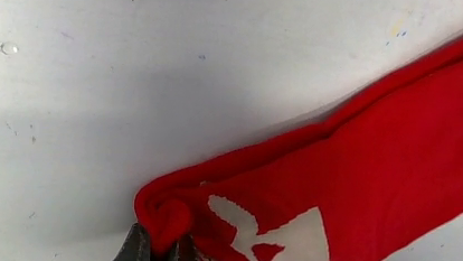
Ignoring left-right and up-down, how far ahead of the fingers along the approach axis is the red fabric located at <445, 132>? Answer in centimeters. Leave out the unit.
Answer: 3.8
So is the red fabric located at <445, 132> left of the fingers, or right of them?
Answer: right
